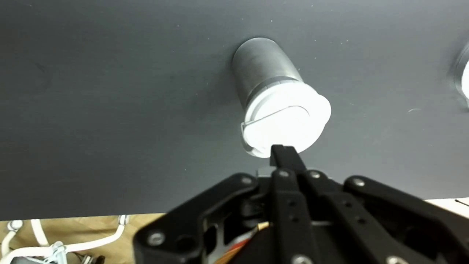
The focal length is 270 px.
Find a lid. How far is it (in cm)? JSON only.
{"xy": [287, 116], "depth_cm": 28.1}
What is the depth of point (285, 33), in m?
0.472
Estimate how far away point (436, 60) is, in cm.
51.8
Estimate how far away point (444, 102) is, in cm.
56.7
